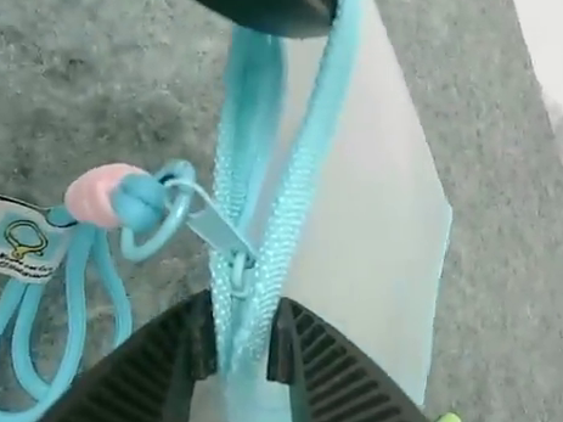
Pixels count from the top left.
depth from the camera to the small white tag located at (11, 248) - 0.19 m
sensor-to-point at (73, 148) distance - 0.22 m
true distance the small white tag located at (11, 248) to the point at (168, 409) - 0.13 m
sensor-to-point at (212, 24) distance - 0.27 m
